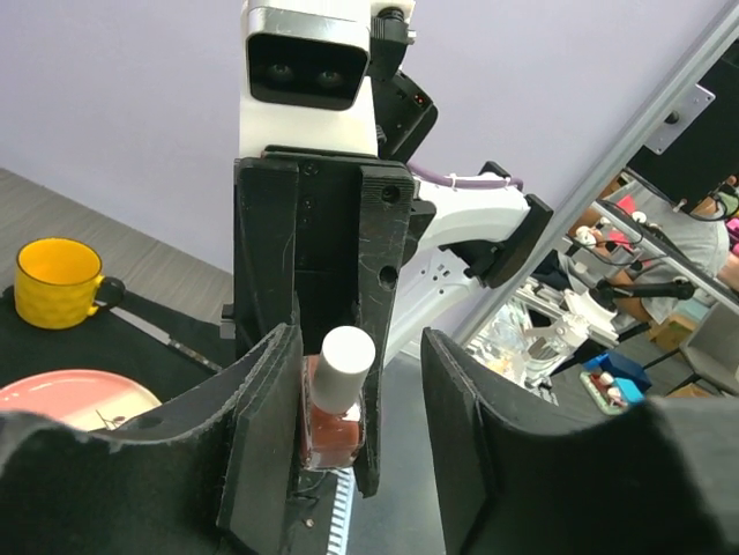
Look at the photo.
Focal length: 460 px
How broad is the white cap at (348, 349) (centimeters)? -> 1.4 centimeters
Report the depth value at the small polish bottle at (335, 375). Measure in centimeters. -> 12.8 centimeters
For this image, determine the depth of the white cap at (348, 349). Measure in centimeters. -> 13.0 centimeters
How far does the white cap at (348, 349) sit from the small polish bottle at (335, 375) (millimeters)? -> 8 millimeters
